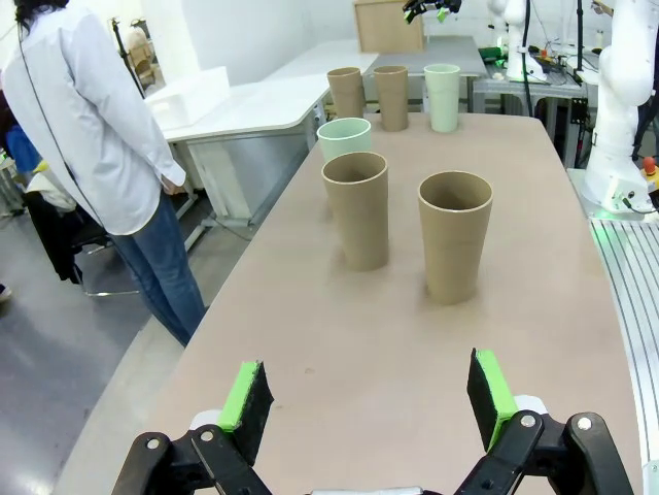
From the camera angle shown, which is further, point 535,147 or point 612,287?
point 535,147

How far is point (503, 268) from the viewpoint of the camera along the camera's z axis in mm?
516

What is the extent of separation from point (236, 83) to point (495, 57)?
63.35 inches

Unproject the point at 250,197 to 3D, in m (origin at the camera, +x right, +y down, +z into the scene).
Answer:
(-0.505, -0.367, 2.357)

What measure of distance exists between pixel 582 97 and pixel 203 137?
188.5 centimetres

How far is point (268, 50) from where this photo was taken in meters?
2.36

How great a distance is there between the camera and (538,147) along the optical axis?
77.0 centimetres

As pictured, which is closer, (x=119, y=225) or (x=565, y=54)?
(x=119, y=225)

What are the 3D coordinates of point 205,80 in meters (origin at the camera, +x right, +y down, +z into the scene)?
(-0.511, -0.717, 1.376)

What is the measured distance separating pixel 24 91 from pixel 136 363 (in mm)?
1368

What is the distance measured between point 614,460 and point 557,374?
0.39 meters

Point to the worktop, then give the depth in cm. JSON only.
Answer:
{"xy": [340, 330], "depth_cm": 48.7}

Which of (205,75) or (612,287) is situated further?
(205,75)

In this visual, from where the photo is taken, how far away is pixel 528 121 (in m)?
0.89

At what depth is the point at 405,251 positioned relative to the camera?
0.58m

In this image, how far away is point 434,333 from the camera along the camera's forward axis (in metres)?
0.46

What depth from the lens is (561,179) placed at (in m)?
0.66

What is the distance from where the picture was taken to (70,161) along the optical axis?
868 mm
